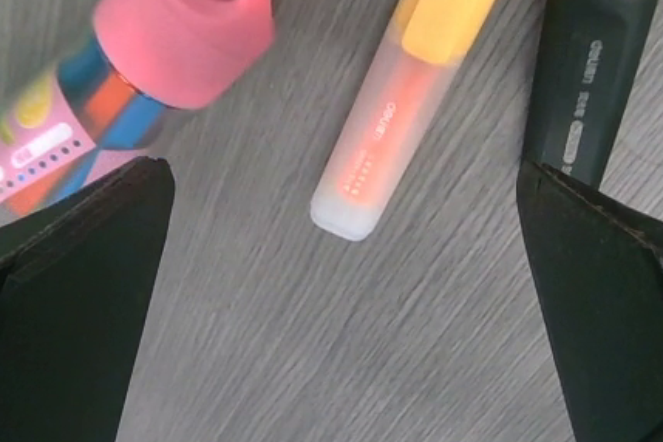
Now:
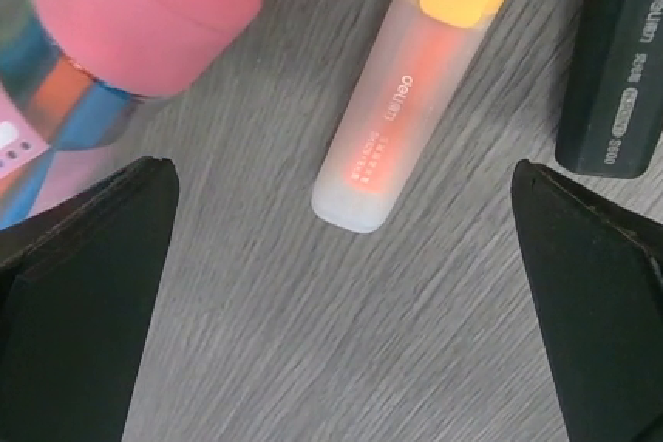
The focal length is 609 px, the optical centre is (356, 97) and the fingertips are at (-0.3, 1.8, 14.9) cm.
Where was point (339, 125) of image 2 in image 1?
[335, 145]
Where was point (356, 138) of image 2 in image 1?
[348, 155]
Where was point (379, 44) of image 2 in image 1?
[370, 76]
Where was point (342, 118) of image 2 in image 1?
[338, 138]
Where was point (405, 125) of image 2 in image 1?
[390, 146]
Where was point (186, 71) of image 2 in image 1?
[211, 90]
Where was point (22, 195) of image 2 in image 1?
[69, 185]
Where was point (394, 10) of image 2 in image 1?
[383, 48]
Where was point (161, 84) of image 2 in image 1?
[191, 98]
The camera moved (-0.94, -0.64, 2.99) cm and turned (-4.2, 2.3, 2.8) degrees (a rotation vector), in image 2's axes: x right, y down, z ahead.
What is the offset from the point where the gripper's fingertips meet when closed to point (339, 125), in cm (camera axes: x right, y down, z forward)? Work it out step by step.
Same point in image 1: (335, 145)
Lens distortion: small
With the camera's turn undone = (335, 145) rotated by (4.2, -2.3, -2.8) degrees = (312, 102)
Shift in x = 312 - 339 = -27 px
Pixels from centre = 312 - 356 = -44 px
Depth = (focal length * move right - pixels from centre * move ahead) / shift = (609 * (-0.94) - (-44) * 2.99) / (-27) = (-572.46 - (-131.56)) / (-27) = -440.9 / (-27) = 16.3 cm
Right of the camera = (x - centre x) * depth / focal length = (339 - 356) * 16.3 / 609 = -0.5 cm
Down from the camera = (y - centre y) * depth / focal length = (125 - 97) * 16.3 / 609 = 0.7 cm
Offset = (right, down, depth) - fingertips = (-0.5, 0.7, 16.3) - (-0.3, 1.8, 14.9) = (-0.2, -1.1, 1.4) cm
Between the fingers? no
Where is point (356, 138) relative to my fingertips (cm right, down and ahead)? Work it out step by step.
Same point in image 1: (348, 155)
Lens distortion: small
With the camera's turn undone = (348, 155) rotated by (4.2, -2.3, -2.8) degrees = (325, 111)
Shift in x = 325 - 356 = -31 px
Pixels from centre = 325 - 356 = -31 px
Depth = (focal length * move right - pixels from centre * move ahead) / shift = (609 * (-0.94) - (-31) * 2.99) / (-31) = (-572.46 - (-92.69)) / (-31) = -479.77 / (-31) = 15.5 cm
Right of the camera = (x - centre x) * depth / focal length = (356 - 356) * 15.5 / 609 = 0.0 cm
Down from the camera = (y - centre y) * depth / focal length = (138 - 97) * 15.5 / 609 = 1.0 cm
Offset = (right, down, depth) - fingertips = (0.0, 1.0, 15.5) - (-0.3, 1.8, 14.9) = (0.3, -0.8, 0.6) cm
Between the fingers? maybe
